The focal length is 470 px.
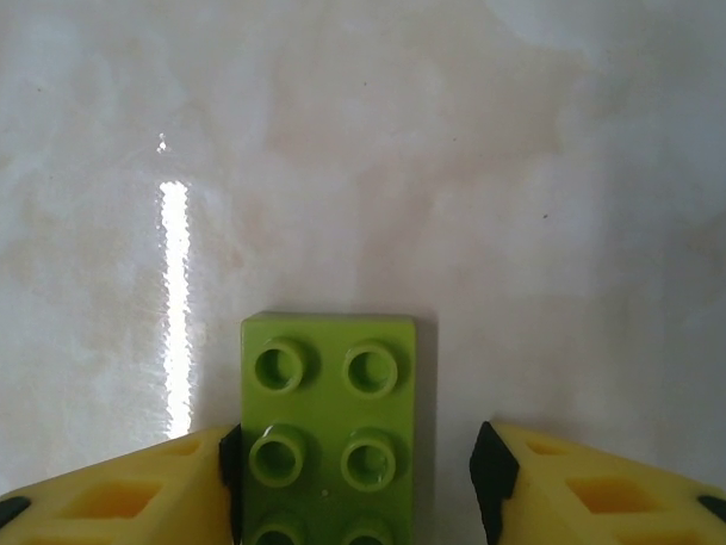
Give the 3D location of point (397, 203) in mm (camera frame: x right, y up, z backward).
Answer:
(7, 13, -91)

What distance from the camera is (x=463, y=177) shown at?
0.090 m

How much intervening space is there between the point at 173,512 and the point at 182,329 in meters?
0.041

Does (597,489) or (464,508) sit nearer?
(597,489)

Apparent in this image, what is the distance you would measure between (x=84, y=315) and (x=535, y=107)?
9.9 centimetres

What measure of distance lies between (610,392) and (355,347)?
2.02 inches

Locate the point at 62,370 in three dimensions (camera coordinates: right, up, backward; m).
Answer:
(-0.063, -0.020, -0.097)

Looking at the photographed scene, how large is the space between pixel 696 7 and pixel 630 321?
0.059 m

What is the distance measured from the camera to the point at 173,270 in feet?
0.311

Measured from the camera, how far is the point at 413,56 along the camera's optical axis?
0.295ft

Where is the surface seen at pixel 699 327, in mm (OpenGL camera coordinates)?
(64, -10, -89)

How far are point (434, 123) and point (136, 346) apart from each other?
7.5 cm

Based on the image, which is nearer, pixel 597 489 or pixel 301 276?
pixel 597 489

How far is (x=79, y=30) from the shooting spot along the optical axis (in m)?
0.094

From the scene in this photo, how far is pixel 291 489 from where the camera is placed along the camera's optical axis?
3.32 inches

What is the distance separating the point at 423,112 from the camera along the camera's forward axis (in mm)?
90

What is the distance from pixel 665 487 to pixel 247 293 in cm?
7.7

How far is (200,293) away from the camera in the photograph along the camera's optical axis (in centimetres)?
9.4

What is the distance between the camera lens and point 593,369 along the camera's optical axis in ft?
0.296

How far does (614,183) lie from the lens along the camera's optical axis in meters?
0.088
